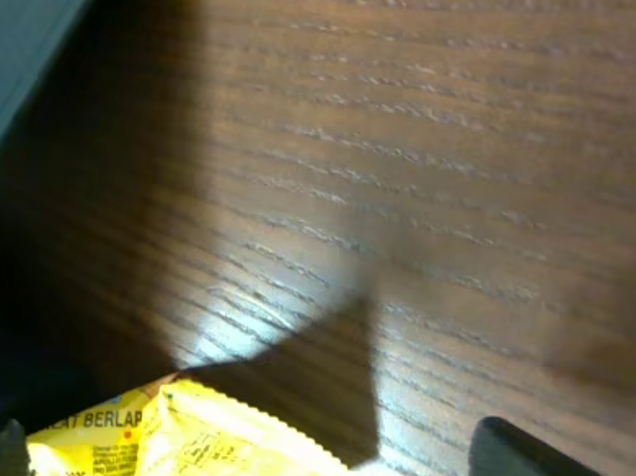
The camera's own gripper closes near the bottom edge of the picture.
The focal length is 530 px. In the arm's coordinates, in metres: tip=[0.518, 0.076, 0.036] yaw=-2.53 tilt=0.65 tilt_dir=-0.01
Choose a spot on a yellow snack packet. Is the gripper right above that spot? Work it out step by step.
Yellow snack packet: at (178, 475)
Where the gripper would land: (337, 393)
Gap right in the picture ≈ -0.028 m
Gap up in the picture ≈ -0.017 m
Picture right, in the arm's axes = (cos(yaw), sin(yaw)) = (cos(-2.53), sin(-2.53)) = (-0.819, -0.574)
Picture up, in the arm's axes = (-sin(yaw), cos(yaw)) = (0.574, -0.819)
Move = gap right × picture right + gap up × picture up = -0.028 × (-0.819, -0.574) + (-0.017) × (0.574, -0.819) = (0.013, 0.030) m
Target = tip + move = (0.518, 0.076) + (0.013, 0.030) = (0.531, 0.106) m
Distance to move = √(0.013² + 0.030²) = 0.033 m
Lined up (within 0.02 m)? 0.033 ≥ 0.02, so no
